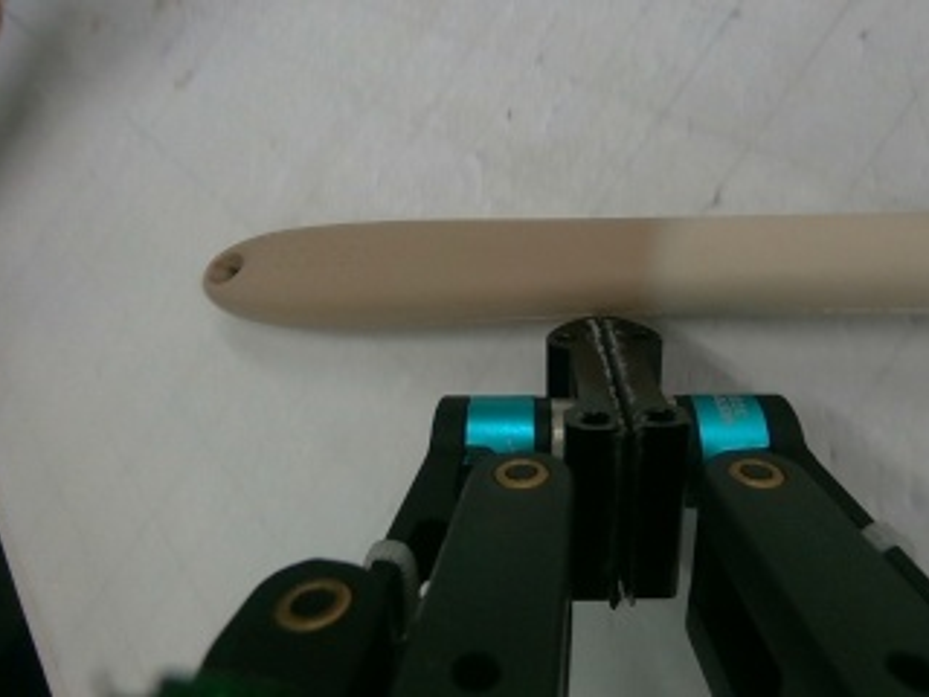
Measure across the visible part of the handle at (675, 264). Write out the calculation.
Actual span ~ 1.4 cm
Opposite edges: (675, 218), (677, 314)
Apparent span = sqrt((677 - 675)**2 + (314 - 218)**2) = 96 px
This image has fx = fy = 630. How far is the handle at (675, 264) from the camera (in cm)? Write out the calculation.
Distance = focal length * actual span / apparent span = 630 * 1.4 / 96 = 9.2 cm
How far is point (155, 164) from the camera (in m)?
0.216
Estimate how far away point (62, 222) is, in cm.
23.8
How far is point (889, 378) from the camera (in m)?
0.092
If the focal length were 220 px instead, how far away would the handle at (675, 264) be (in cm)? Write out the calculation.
Distance = focal length * actual span / apparent span = 220 * 1.4 / 96 = 3.2 cm
